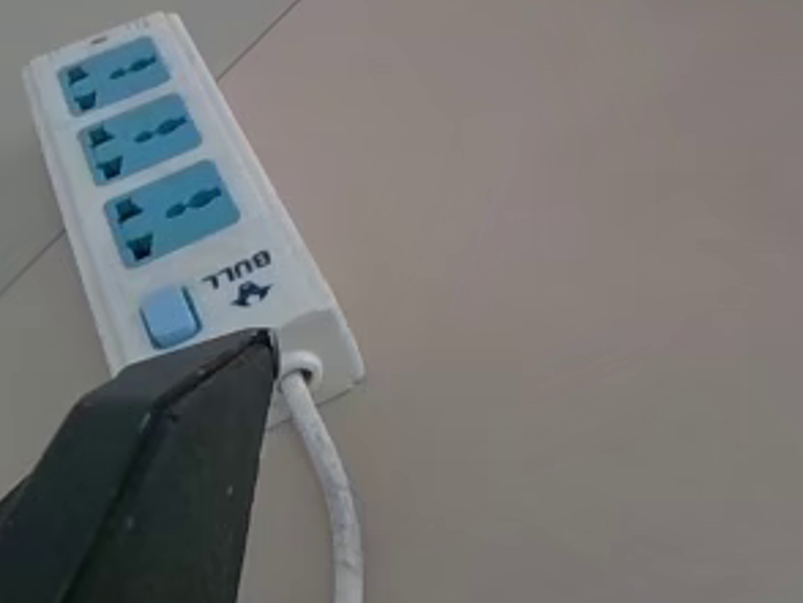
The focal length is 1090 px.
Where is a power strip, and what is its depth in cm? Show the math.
Pixel: (189, 255)
Opposite edges: (79, 272), (275, 188)
Span in pixels = sqrt((275 - 79)^2 + (272 - 188)^2) = 213 px
Physical span: about 5.3 cm
Distance = focal length * physical span / span in pixels = 1090 * 5.3 / 213 = 27.1 cm
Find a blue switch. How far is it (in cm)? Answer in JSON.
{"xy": [167, 309], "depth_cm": 25.1}
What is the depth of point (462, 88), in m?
0.36
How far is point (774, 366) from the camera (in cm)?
26.6
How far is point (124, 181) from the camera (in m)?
0.29
